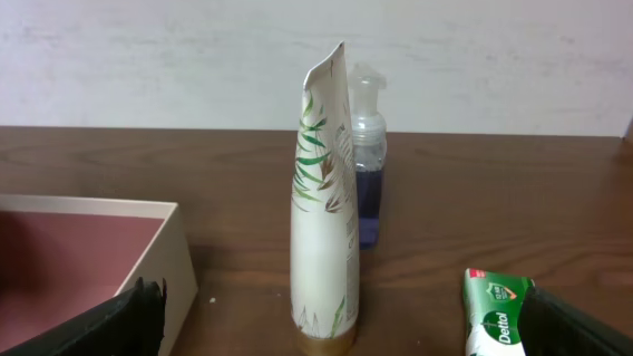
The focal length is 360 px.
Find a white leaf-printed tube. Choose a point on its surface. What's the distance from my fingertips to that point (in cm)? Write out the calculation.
Where the fingertips would meet: at (339, 314), depth ≈ 9.5 cm
White leaf-printed tube: at (324, 212), depth ≈ 20.1 cm
Forward = object depth - fingertip depth = 20.1 - 9.5 = 10.6 cm
Right of the fingertips ≈ -0.8 cm
Down from the fingertips ≈ -1.8 cm
Distance = sqrt(forward^2 + right^2 + down^2) = sqrt(10.6^2 + (-0.8)^2 + (-1.8)^2) = 10.8 cm
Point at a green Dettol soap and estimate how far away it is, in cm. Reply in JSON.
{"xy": [493, 290], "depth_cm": 29.1}
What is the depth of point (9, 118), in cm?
57.6
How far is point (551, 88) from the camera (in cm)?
59.1
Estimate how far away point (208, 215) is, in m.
0.40
